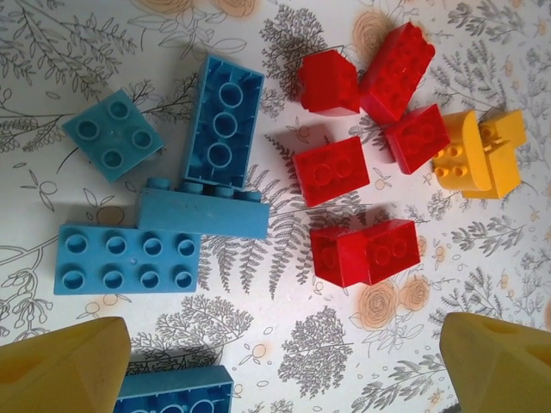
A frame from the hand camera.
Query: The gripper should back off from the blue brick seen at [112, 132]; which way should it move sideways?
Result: right
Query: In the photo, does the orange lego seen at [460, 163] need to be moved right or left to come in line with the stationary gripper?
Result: left
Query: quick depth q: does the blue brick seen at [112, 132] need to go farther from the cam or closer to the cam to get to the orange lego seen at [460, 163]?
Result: farther
